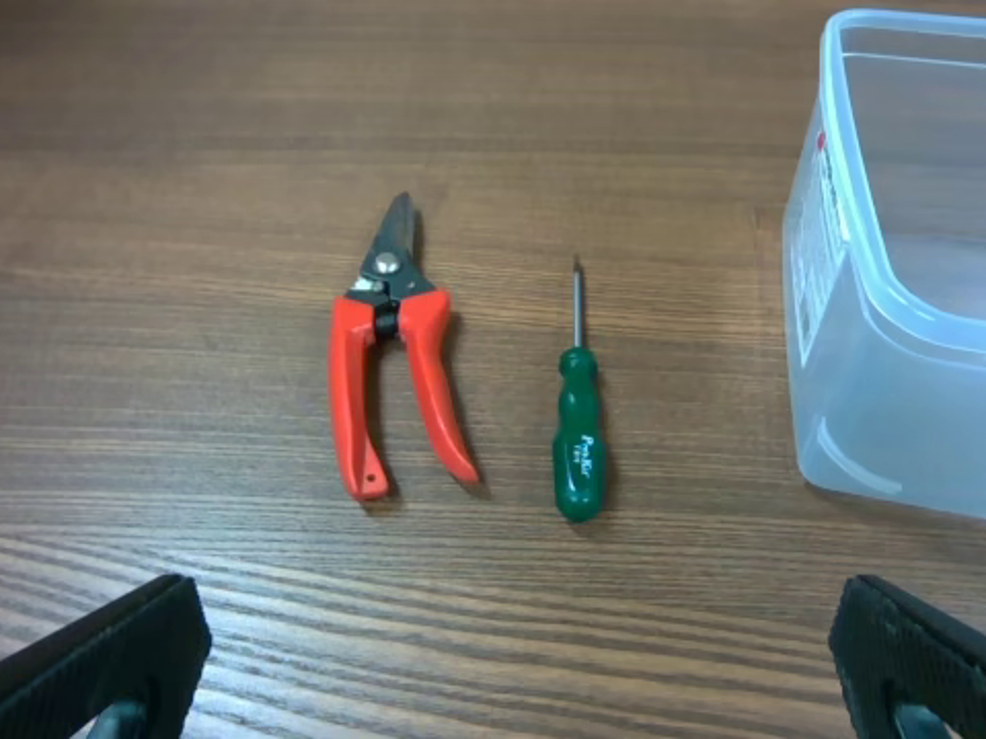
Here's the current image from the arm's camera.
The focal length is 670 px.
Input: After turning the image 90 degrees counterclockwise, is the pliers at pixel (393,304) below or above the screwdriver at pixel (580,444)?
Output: Below.
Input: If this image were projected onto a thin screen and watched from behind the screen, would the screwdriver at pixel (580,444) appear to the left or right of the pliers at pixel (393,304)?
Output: Left.
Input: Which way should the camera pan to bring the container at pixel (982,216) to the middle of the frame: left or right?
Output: Right.
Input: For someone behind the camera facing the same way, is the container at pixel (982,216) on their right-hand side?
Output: Yes.
